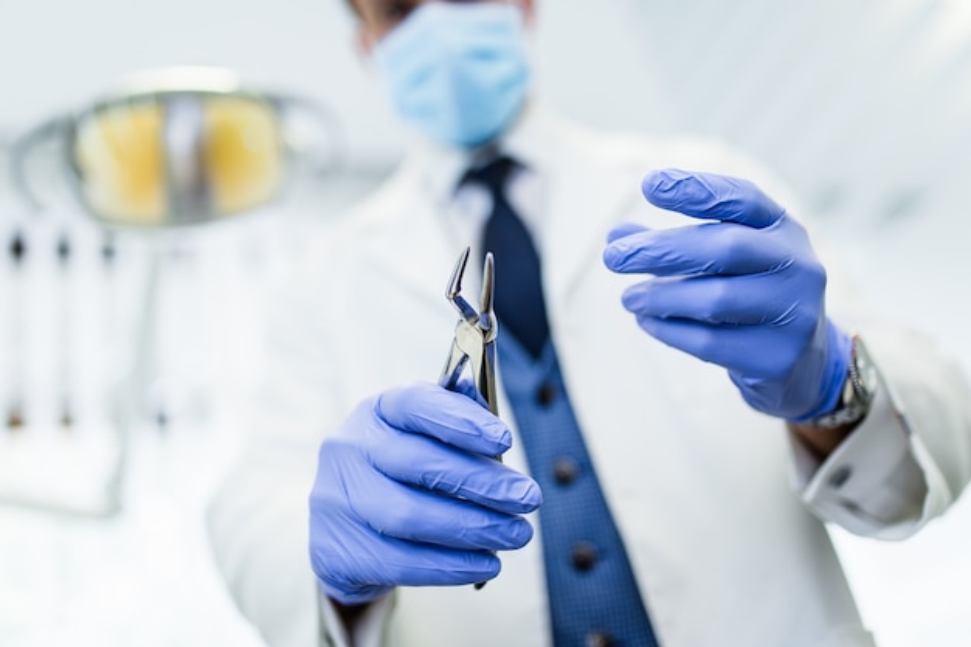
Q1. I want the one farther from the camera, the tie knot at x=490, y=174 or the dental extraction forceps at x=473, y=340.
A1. the tie knot

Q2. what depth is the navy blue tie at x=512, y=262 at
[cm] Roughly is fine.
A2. 90cm

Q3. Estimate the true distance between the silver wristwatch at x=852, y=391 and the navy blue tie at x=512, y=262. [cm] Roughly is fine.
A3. 29cm

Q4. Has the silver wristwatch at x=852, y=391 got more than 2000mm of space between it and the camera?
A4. no

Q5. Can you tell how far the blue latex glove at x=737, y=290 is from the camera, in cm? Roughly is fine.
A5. 67cm

